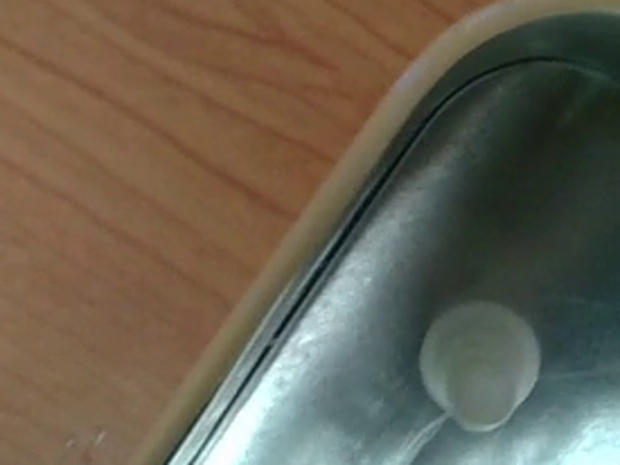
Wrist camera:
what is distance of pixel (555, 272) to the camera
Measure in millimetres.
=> Its depth is about 122 millimetres.
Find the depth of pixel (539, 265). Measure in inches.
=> The camera is 4.8 inches from pixel (539, 265).
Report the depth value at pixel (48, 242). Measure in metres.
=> The camera is 0.137 metres from pixel (48, 242).
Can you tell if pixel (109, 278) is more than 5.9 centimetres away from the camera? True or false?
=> true
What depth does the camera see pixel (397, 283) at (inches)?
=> I'd say 5.0 inches.
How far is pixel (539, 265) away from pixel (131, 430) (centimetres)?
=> Around 6.5 centimetres, point to point.
